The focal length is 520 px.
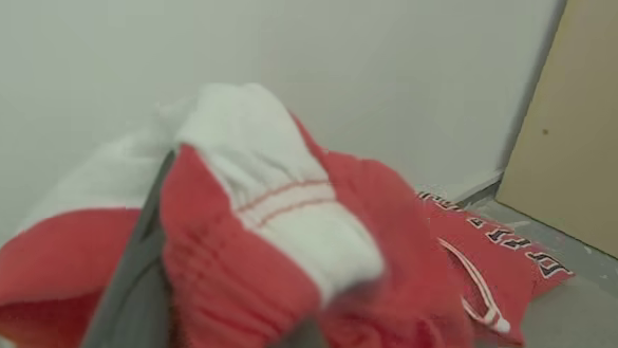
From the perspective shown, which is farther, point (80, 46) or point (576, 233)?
point (576, 233)

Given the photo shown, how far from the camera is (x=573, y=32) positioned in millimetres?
1217

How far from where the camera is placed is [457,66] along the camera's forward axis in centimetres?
99.4

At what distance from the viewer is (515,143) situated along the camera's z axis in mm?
1386

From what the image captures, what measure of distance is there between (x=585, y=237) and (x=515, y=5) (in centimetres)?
54.0

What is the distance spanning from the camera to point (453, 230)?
477 millimetres

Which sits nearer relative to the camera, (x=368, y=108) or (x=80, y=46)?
(x=80, y=46)

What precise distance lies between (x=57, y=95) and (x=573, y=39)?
3.725 feet

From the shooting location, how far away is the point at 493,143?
1287 mm

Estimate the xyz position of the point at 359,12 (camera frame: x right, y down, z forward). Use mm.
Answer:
(68, -222, 721)

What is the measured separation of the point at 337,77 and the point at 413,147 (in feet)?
1.01

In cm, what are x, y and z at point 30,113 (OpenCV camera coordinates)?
(-24.8, -5.4, 41.8)

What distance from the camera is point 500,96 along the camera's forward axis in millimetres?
1202

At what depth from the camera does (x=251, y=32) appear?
1.918 feet

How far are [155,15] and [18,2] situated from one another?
13.7 centimetres

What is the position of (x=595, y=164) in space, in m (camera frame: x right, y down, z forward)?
(0.607, -0.024, 1.251)

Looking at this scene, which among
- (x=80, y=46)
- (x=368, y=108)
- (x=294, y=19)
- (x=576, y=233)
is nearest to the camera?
(x=80, y=46)

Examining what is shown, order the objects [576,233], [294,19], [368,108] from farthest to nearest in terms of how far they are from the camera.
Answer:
[576,233] → [368,108] → [294,19]

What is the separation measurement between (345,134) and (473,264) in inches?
16.21

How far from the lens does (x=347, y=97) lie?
78.0cm

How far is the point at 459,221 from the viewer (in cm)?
49.4

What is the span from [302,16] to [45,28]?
1.082ft
